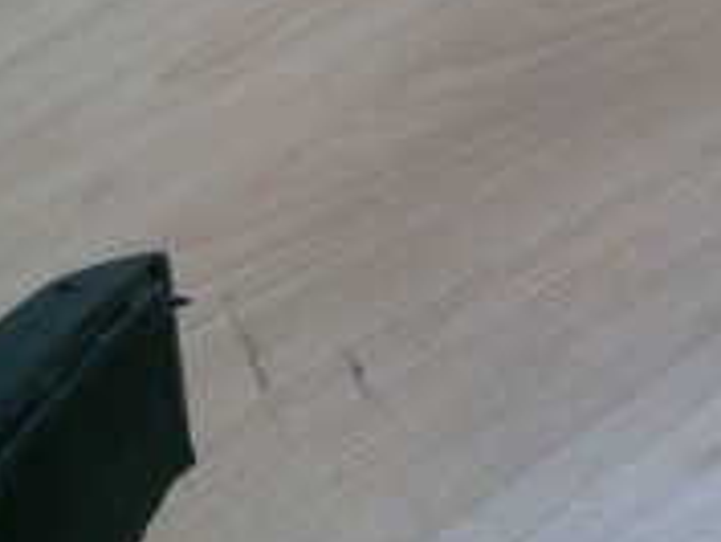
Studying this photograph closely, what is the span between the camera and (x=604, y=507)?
0.573ft

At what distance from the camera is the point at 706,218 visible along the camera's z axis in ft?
0.637

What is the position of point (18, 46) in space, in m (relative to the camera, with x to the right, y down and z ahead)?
(-0.107, -0.072, 0.298)

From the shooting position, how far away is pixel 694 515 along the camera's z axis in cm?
16.8

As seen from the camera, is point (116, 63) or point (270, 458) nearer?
point (270, 458)

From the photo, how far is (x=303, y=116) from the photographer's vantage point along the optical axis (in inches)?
9.71

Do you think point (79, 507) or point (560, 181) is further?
point (560, 181)

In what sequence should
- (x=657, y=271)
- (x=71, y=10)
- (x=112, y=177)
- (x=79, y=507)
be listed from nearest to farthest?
1. (x=79, y=507)
2. (x=657, y=271)
3. (x=112, y=177)
4. (x=71, y=10)

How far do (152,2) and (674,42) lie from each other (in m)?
0.163

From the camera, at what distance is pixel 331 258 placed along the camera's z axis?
8.78 inches

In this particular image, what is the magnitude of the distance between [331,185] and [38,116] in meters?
0.103

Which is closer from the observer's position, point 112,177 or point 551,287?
point 551,287

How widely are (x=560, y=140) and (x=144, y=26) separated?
14.1cm

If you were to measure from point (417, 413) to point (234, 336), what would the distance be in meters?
0.052

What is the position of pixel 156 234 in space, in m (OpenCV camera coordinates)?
(-0.052, -0.010, 0.244)

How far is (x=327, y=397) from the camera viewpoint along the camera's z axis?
0.207 metres

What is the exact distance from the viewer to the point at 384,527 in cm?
18.9

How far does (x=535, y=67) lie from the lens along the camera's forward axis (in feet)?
0.750

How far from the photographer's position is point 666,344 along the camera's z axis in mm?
185

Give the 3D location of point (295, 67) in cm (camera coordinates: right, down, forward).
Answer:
(-1.8, -5.8, 25.5)

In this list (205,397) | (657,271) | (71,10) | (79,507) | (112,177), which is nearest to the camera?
(79,507)

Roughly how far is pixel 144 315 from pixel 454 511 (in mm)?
114

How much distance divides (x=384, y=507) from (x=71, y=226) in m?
0.123
